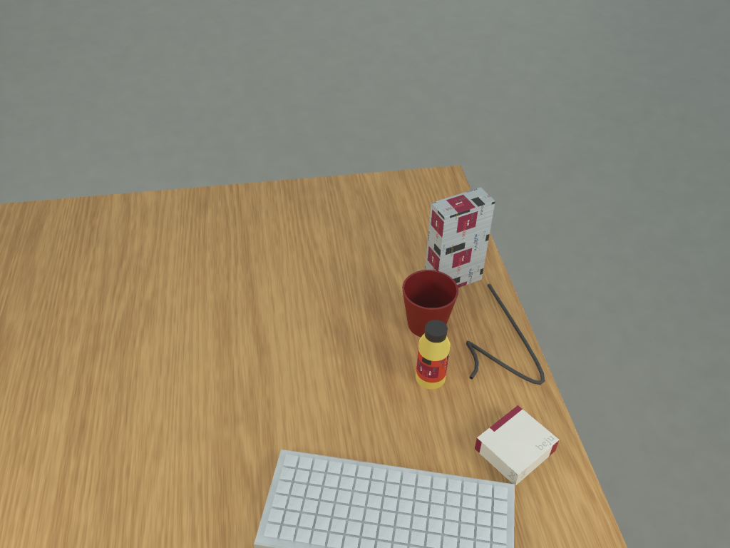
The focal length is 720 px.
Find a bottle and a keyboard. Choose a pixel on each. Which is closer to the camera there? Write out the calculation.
Bottle: at (433, 355), depth ≈ 96.8 cm
Keyboard: at (381, 506), depth ≈ 87.2 cm
Compare the depths: 87.2 < 96.8
Closer to the camera: keyboard
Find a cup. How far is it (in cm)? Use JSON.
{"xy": [430, 296], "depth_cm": 110.9}
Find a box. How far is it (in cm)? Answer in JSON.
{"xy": [460, 235], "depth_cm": 108.3}
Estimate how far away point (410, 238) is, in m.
1.254
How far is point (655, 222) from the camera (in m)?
2.417
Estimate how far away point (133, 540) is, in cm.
85.2
